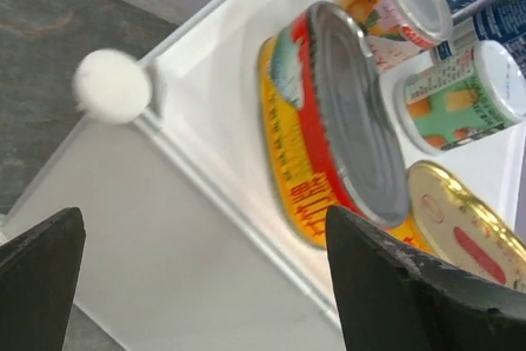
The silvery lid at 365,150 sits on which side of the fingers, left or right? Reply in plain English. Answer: Aligning the TCP with the silvery lid at 365,150 requires a shift to the right.
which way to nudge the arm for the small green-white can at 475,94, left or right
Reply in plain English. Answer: To reach the small green-white can at 475,94, the hand has to go right.
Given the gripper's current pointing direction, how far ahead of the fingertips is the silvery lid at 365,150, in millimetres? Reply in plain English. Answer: The axial distance from the jaws to the silvery lid at 365,150 is 76 millimetres.
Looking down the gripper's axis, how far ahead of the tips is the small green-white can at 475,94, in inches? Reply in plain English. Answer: The along-axis distance from the fingertips to the small green-white can at 475,94 works out to 5.9 inches.
